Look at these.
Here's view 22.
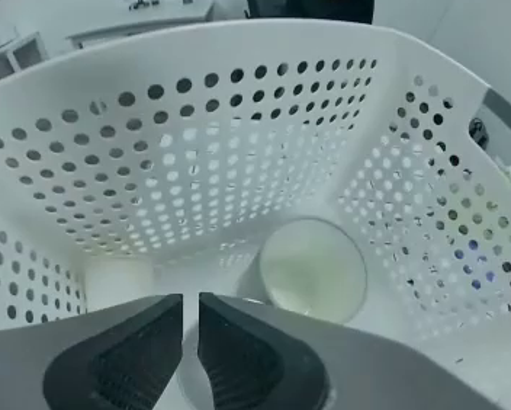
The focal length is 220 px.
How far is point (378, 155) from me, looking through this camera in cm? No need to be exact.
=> around 23cm
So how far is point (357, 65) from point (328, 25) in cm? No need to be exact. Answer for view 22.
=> around 5cm
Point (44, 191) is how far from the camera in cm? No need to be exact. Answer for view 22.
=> around 10cm
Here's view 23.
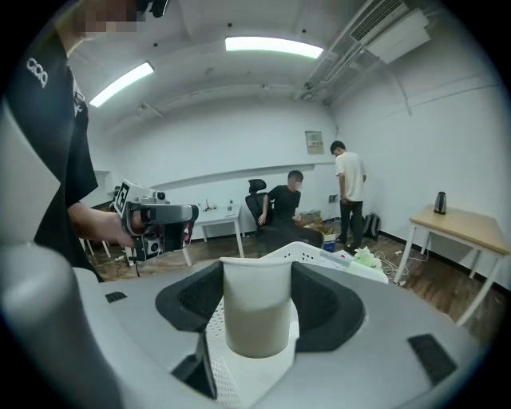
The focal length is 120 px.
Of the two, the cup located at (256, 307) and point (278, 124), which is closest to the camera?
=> the cup located at (256, 307)
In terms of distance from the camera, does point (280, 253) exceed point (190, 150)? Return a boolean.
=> false
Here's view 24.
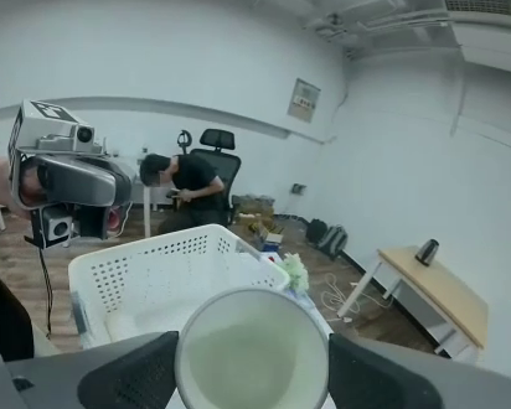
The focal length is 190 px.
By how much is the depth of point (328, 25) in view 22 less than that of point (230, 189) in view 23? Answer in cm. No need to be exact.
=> 243cm
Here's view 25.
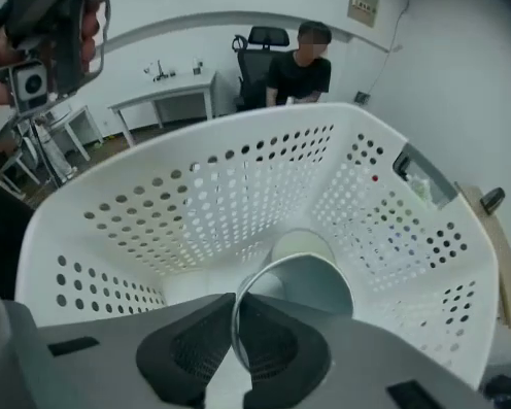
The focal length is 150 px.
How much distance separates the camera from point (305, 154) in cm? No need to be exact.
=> around 20cm
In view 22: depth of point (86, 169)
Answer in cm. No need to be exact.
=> around 11cm
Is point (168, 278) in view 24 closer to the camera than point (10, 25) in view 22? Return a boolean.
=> true
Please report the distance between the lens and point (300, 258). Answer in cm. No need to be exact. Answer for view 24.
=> around 230cm
